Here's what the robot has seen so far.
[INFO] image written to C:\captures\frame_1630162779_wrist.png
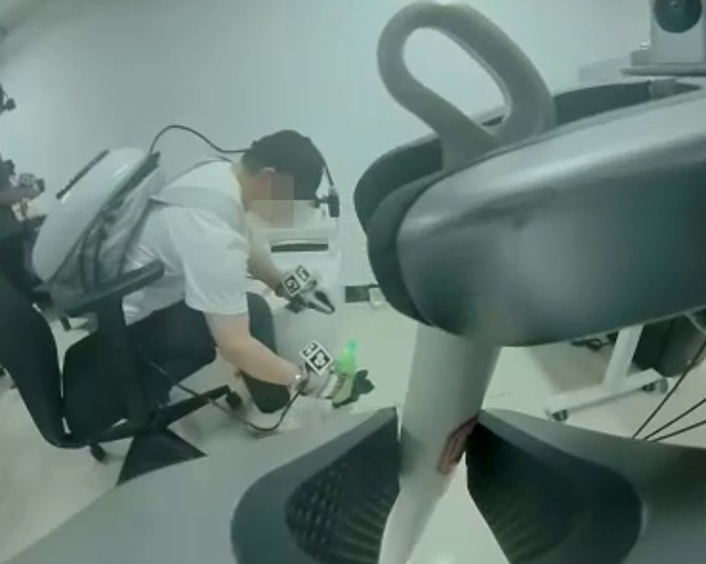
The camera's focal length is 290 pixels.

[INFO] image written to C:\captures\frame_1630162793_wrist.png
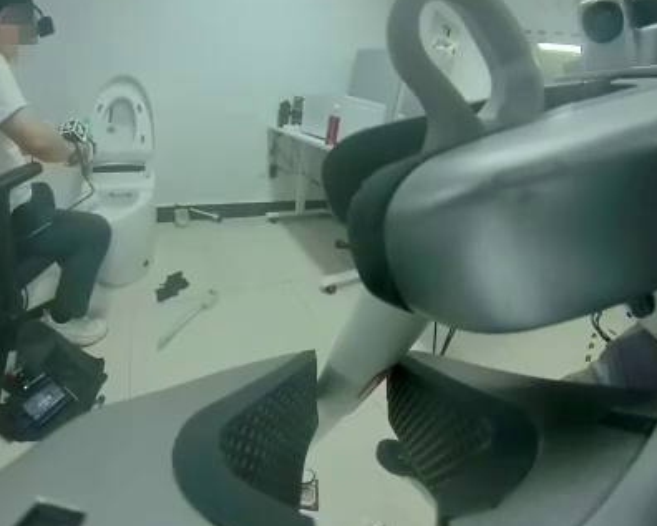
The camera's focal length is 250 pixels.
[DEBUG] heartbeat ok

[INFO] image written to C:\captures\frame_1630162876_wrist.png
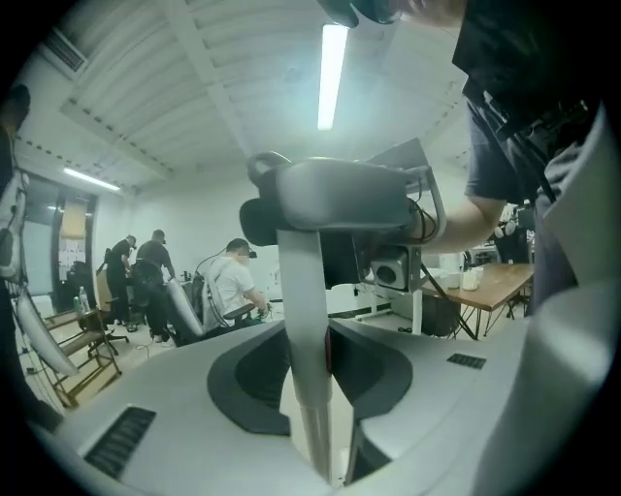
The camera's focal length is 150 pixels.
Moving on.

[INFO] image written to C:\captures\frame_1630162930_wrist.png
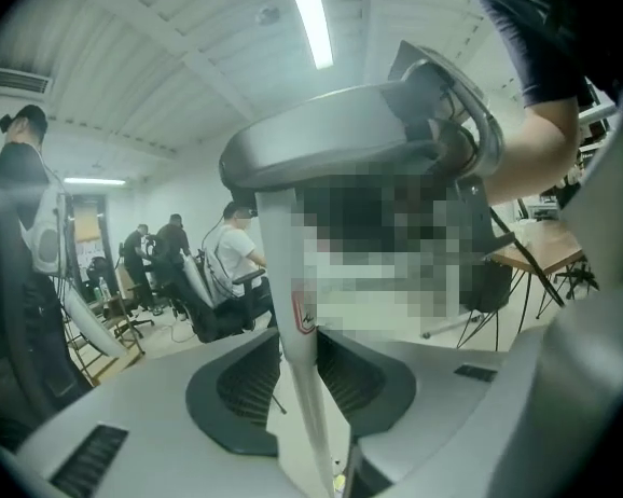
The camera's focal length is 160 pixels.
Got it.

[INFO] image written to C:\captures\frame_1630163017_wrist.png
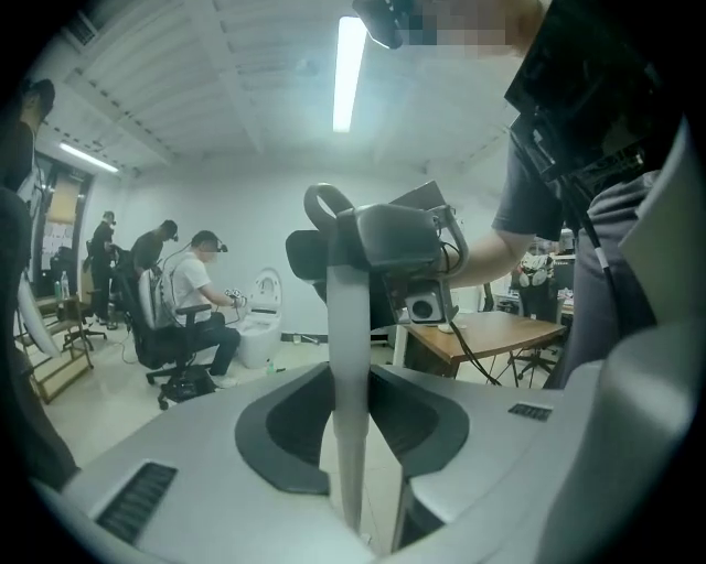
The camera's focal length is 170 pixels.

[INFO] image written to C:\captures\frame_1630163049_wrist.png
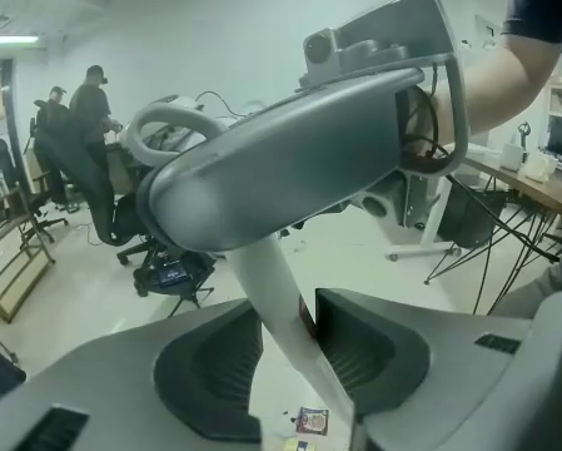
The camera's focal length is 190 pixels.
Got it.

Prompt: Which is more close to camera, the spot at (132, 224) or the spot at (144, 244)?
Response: It's the spot at (132, 224).

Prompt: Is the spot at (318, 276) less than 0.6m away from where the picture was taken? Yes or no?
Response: no

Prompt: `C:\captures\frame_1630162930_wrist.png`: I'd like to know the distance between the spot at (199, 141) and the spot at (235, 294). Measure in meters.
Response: About 2.9m, straight-line.

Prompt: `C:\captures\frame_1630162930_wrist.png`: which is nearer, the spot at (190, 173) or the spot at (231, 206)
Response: The nearer one is the spot at (231, 206).

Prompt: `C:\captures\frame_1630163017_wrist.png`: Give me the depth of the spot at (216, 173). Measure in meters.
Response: 1.9m, roughly.

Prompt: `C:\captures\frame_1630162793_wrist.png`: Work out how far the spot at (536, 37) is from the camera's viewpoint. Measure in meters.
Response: The spot at (536, 37) sits about 2.0m away.

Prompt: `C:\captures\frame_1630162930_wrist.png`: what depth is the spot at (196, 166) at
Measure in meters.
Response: Somewhere near 2.2m.

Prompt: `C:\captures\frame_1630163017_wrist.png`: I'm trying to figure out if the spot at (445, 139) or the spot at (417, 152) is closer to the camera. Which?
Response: Looks like the spot at (445, 139).

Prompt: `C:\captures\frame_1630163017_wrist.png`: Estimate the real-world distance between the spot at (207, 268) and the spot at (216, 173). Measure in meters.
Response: ~1.5m

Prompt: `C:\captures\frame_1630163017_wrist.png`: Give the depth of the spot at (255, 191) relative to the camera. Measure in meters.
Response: 2.0m.

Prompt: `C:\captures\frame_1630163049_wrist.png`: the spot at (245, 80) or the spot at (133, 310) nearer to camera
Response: The spot at (133, 310) is closest.

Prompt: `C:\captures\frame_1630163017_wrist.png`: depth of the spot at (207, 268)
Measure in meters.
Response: Looks like 1.9m.

